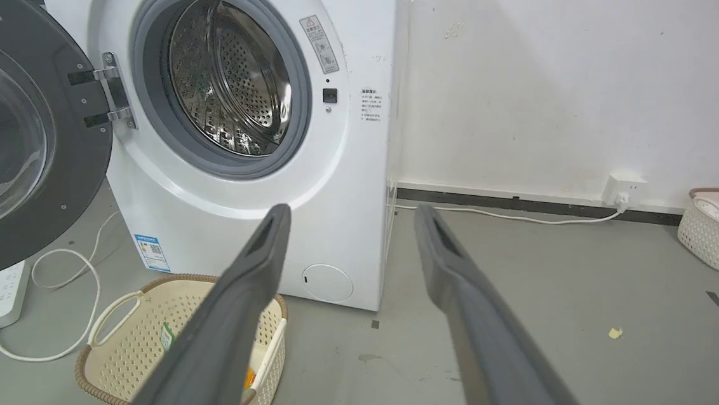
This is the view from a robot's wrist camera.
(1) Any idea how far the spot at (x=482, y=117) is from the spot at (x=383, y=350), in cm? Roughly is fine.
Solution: 71 centimetres
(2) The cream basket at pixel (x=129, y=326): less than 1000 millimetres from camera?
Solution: yep
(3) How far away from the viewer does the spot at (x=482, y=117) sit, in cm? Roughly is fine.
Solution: 95 centimetres
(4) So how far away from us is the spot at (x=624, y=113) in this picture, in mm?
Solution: 880 millimetres
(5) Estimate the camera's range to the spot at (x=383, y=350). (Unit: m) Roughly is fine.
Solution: 0.64 metres
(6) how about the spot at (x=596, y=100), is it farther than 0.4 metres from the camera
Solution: yep
